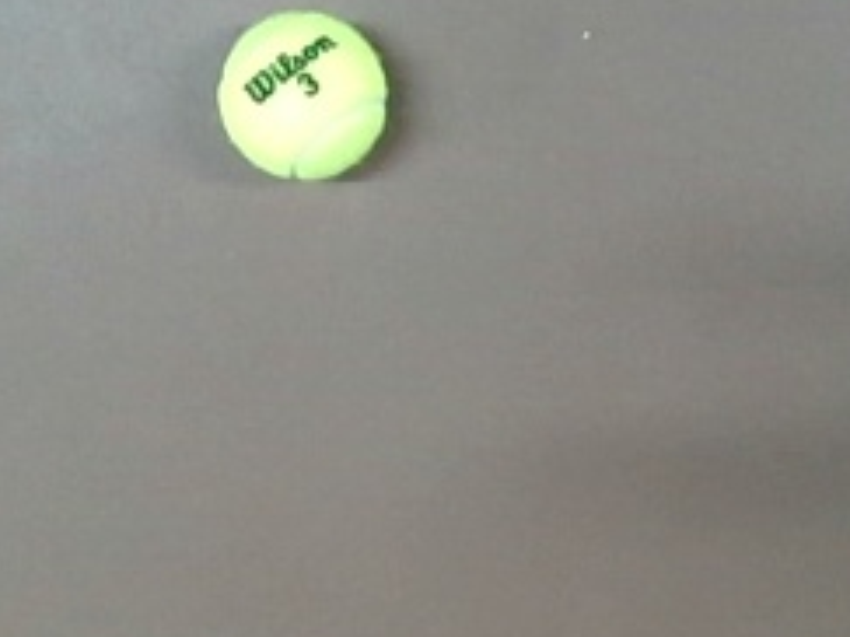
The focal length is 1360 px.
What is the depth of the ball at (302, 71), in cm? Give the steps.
True span ≈ 6.7 cm
Opposite edges: (302, 12), (302, 180)
Span in pixels = 180 − 12 = 168 px
Distance = focal length × true span ÷ span in pixels = 1360 × 6.7 ÷ 168 = 54.2 cm
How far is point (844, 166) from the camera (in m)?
0.59
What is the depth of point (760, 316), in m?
0.61
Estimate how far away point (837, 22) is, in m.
0.58
